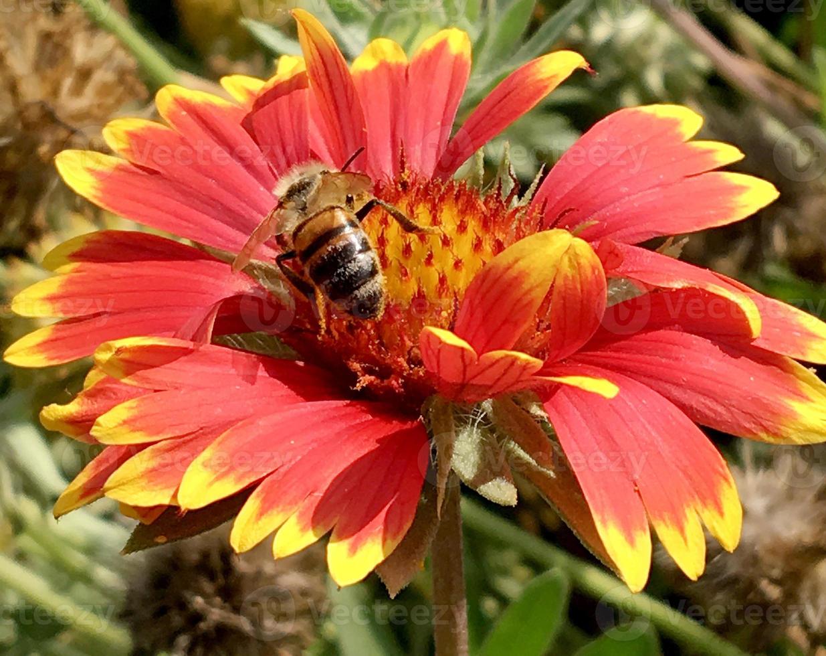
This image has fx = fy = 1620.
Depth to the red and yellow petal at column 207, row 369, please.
110 millimeters
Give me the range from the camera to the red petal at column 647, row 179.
126 millimeters
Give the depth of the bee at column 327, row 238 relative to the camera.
118 millimeters
